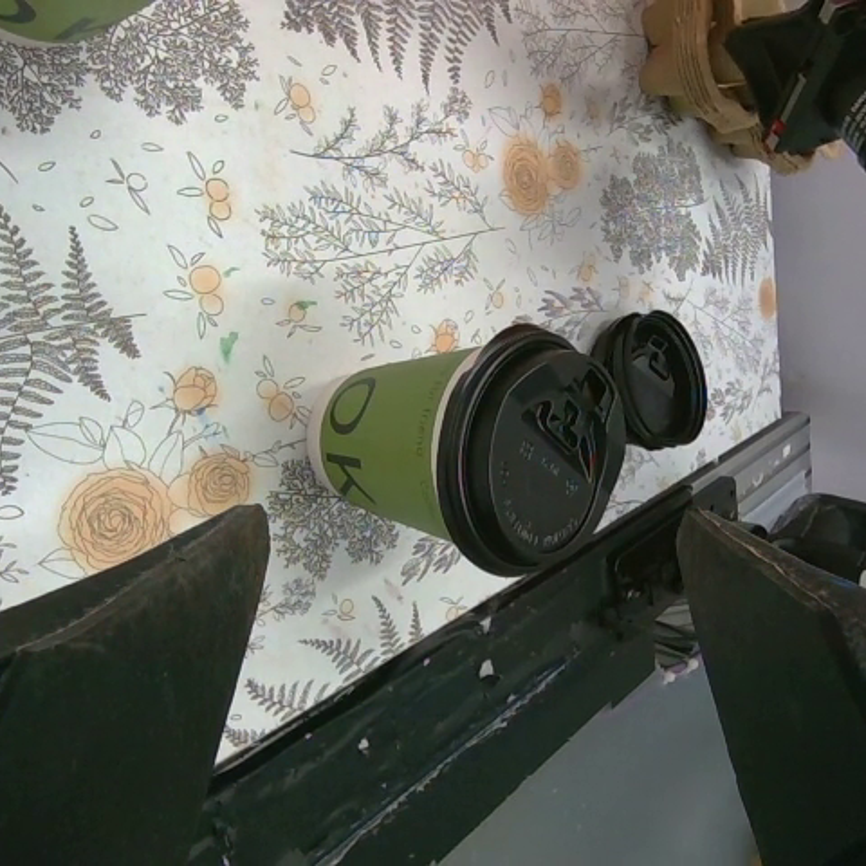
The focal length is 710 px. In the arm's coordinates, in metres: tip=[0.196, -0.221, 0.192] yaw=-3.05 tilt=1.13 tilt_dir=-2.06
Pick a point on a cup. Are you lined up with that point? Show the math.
Cup: pixel (488, 450)
Where the gripper would land if it went straight down: (129, 480)
Offset right in the image ≈ 0.064 m
Offset up in the image ≈ 0.013 m
Image right, in the arm's axes = (cos(yaw), sin(yaw)) = (cos(-3.05), sin(-3.05)) = (-0.996, -0.091)
Image up, in the arm's axes = (-sin(yaw), cos(yaw)) = (0.091, -0.996)
Move = offset right * image right + offset up * image up = 0.064 * (-0.996, -0.091) + 0.013 * (0.091, -0.996) = (-0.063, -0.019) m
Goal = tip + move = (0.196, -0.221) + (-0.063, -0.019) = (0.133, -0.240) m
Length of the move = sqrt((-0.063)^2 + (-0.019)^2) = 0.066 m
Lined up (within 0.02 m)? 0.066 >= 0.02, so no
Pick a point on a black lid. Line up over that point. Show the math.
Black lid: pixel (648, 352)
Where the gripper would land if it went straight down: (129, 480)
Offset right in the image ≈ 0.327 m
Offset up in the image ≈ 0.069 m
Image right, in the arm's axes = (cos(yaw), sin(yaw)) = (cos(-3.05), sin(-3.05)) = (-0.996, -0.091)
Image up, in the arm's axes = (-sin(yaw), cos(yaw)) = (0.091, -0.996)
Move = offset right * image right + offset up * image up = 0.327 * (-0.996, -0.091) + 0.069 * (0.091, -0.996) = (-0.319, -0.098) m
Goal = tip + move = (0.196, -0.221) + (-0.319, -0.098) = (-0.123, -0.319) m
Length of the move = sqrt((-0.319)^2 + (-0.098)^2) = 0.334 m
Already lined up (within 0.02 m)? 0.334 >= 0.02, so no
